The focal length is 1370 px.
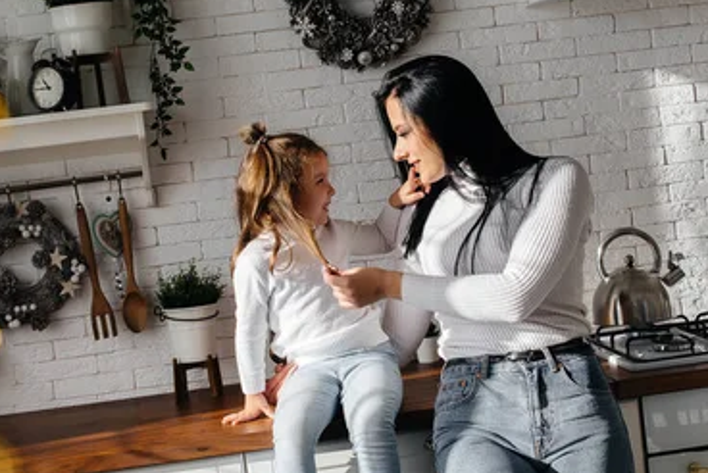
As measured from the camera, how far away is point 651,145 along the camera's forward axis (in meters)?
3.87

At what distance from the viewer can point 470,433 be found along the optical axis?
2873mm

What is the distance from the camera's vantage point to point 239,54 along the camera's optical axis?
12.2 ft

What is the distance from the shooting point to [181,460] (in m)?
3.18

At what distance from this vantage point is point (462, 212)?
2.99 m

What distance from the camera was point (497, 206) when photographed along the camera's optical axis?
2.91 meters

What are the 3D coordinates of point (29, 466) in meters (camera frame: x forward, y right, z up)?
(3.15, -0.75, -0.53)

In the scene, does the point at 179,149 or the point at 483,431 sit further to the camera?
the point at 179,149

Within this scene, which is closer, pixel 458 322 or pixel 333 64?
pixel 458 322

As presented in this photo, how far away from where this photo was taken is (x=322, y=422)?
10.1 feet

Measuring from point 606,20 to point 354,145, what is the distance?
80 cm

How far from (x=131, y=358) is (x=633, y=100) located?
1.58m

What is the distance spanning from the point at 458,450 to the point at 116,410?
114cm

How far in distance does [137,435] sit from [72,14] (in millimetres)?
1058

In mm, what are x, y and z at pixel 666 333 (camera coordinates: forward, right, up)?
(3475, 794, -247)

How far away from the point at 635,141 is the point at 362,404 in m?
1.28

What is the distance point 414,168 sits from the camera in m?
3.15

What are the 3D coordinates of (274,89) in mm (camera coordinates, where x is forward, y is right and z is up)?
(3745, -219, 404)

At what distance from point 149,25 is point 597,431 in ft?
5.49

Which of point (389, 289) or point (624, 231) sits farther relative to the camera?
point (624, 231)

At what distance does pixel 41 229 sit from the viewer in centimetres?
366
